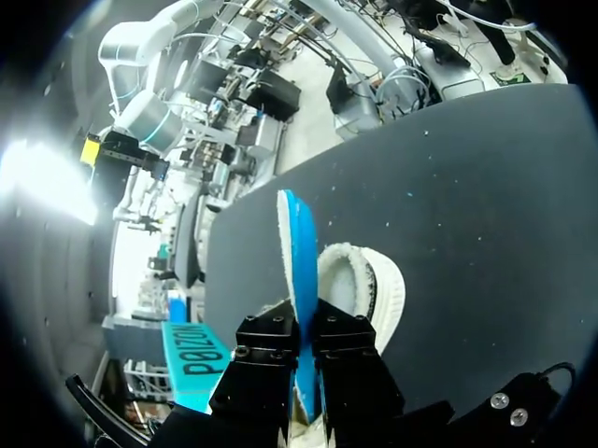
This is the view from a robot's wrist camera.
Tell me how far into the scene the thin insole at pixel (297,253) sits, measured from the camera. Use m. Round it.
0.09 metres
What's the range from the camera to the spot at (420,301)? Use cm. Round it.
13 centimetres
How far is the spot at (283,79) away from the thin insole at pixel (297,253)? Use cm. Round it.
246 centimetres
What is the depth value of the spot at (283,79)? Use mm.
1803 millimetres
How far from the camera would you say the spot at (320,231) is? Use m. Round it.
0.24 metres
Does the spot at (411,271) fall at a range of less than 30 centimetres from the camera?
yes
